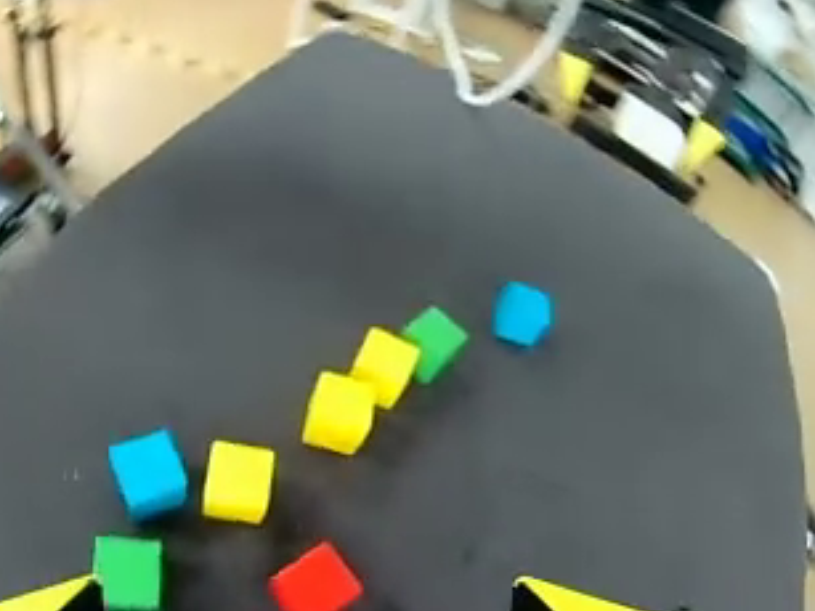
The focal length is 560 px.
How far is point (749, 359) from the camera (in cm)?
46.7
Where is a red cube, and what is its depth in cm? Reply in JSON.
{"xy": [314, 588], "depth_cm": 24.2}
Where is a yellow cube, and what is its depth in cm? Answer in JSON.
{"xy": [242, 468], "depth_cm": 26.4}
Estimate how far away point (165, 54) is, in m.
1.930
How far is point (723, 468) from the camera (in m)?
0.379
